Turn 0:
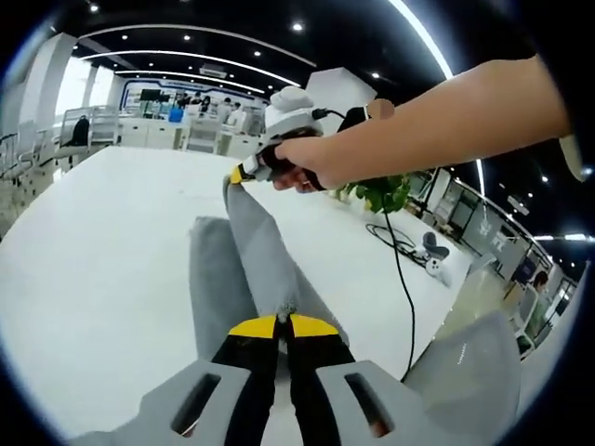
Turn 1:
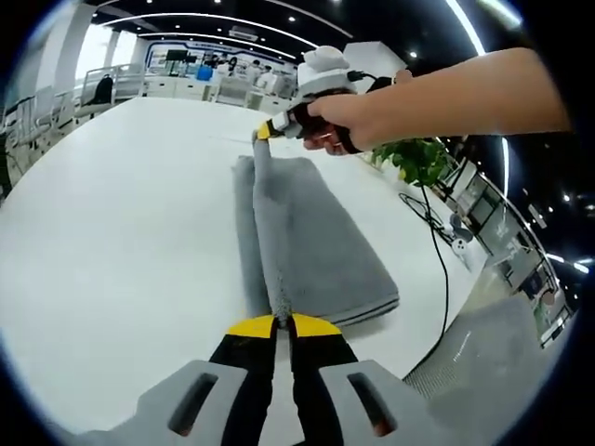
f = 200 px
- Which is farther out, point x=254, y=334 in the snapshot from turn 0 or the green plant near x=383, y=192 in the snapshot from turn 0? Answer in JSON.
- {"result": "green plant near x=383, y=192 in the snapshot from turn 0"}
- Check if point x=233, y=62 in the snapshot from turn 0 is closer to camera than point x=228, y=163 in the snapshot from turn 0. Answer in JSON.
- {"result": false}
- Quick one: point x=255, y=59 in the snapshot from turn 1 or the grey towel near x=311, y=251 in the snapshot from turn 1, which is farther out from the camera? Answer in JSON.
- {"result": "point x=255, y=59 in the snapshot from turn 1"}
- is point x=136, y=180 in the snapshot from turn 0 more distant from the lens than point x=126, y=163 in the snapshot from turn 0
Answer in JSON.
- {"result": false}
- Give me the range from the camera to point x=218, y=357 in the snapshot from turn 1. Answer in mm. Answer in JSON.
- {"result_mm": 62}
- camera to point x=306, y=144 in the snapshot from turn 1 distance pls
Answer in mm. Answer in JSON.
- {"result_mm": 286}
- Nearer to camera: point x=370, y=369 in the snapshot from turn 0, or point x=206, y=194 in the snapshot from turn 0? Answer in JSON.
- {"result": "point x=370, y=369 in the snapshot from turn 0"}
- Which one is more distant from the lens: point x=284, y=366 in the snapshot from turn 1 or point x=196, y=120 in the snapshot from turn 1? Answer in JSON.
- {"result": "point x=196, y=120 in the snapshot from turn 1"}
